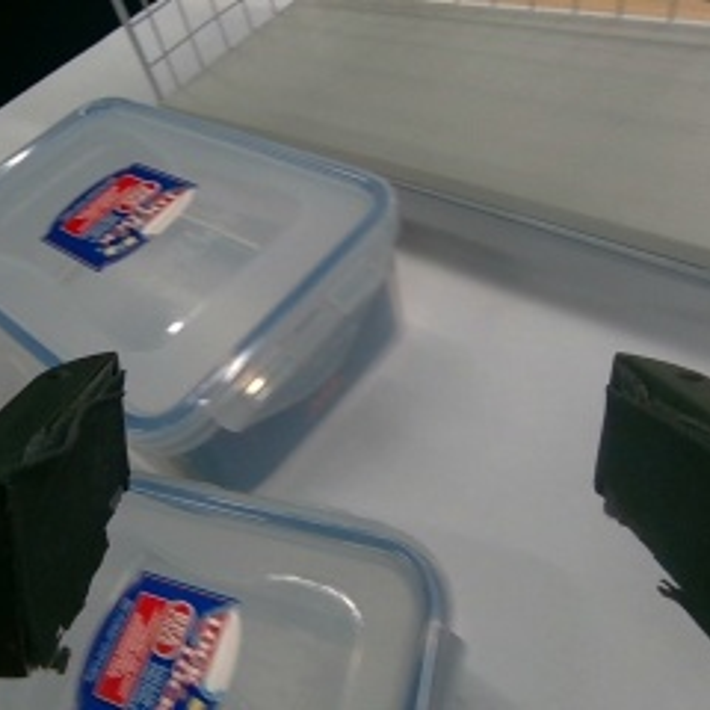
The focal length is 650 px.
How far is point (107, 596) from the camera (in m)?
0.169
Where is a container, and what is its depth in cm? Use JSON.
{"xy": [279, 590], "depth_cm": 15.9}
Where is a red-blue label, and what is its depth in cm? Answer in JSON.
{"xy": [131, 205], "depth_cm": 24.8}
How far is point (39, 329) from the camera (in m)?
0.219
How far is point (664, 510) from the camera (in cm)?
8.1
